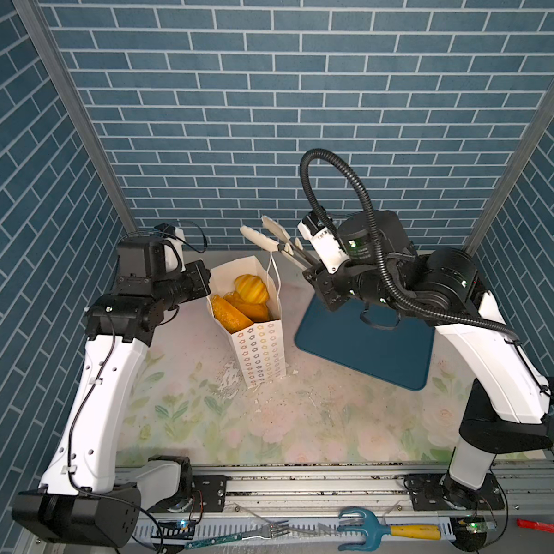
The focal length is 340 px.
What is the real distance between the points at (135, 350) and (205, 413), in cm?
49.7
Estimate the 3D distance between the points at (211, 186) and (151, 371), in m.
0.588
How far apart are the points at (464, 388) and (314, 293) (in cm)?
50.8
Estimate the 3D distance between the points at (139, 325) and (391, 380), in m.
0.694
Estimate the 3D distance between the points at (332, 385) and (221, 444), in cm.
31.6
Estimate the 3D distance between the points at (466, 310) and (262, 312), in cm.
57.3
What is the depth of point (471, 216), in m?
1.161
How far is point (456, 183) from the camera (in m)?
1.075
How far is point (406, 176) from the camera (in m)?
1.049
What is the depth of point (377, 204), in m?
1.127
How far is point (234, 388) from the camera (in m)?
0.917
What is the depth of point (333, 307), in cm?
51.5
